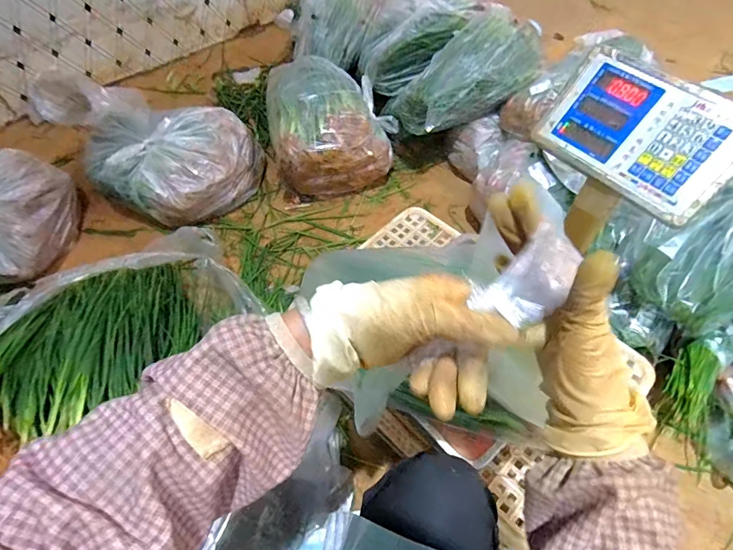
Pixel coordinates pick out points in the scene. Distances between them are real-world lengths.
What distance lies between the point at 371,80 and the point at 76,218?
92.3cm

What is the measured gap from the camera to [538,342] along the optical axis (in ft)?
0.920

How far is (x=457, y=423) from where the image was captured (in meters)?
0.572

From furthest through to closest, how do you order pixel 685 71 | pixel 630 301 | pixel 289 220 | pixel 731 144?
pixel 685 71
pixel 289 220
pixel 630 301
pixel 731 144

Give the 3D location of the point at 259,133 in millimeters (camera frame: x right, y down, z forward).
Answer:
(-345, -455, 1325)

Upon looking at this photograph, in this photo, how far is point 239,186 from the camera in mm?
1125

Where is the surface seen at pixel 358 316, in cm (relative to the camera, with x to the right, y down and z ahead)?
(-0.4, 2.5, 24.3)

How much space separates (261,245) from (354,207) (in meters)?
0.286

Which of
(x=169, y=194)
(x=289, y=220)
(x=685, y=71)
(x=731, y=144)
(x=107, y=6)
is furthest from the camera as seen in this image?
(x=685, y=71)

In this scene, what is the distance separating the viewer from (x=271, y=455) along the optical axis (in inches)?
10.47

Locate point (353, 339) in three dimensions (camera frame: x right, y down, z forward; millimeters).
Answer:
(-8, 39, 248)

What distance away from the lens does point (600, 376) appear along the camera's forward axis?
0.252 m

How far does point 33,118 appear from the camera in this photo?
4.809 feet

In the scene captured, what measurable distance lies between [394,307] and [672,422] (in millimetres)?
845

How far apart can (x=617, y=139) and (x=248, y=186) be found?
0.909 m

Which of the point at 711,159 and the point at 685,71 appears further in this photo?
the point at 685,71

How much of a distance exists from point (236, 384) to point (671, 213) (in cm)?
56.1

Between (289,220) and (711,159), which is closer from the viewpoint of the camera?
(711,159)

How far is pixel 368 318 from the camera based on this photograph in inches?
9.55

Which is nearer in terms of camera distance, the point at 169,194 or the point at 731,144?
the point at 731,144

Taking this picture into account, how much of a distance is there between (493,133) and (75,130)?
1.335m

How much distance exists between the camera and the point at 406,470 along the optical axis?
0.438m

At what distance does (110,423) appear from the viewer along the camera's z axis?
235 mm
